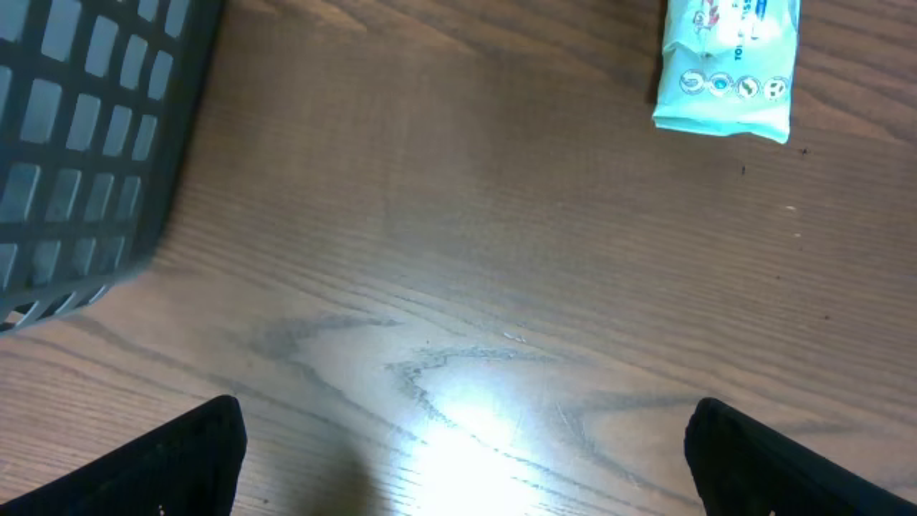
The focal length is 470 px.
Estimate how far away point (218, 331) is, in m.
0.316
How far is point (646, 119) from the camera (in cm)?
29.8
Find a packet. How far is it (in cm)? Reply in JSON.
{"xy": [731, 40], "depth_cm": 25.6}
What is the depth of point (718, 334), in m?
0.303
